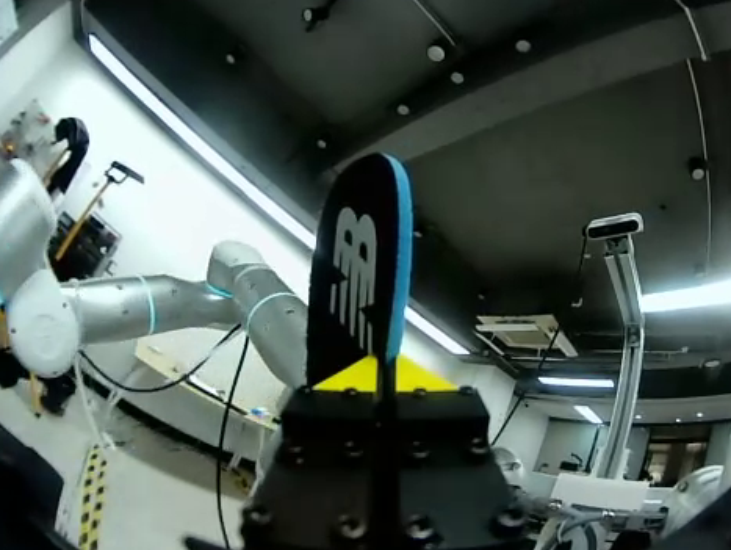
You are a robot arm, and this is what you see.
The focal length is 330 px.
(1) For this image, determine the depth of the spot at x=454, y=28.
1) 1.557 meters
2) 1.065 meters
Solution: 1
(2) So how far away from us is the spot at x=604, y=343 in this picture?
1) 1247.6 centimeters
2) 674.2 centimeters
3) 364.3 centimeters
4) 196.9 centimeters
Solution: 3
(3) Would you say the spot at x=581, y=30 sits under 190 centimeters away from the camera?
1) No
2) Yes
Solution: 2
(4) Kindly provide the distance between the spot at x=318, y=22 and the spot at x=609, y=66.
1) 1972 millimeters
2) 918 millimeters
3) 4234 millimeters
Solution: 1
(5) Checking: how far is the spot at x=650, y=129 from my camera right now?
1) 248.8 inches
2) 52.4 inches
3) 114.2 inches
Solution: 2
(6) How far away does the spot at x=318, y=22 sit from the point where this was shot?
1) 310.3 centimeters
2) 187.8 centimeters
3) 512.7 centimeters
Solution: 2
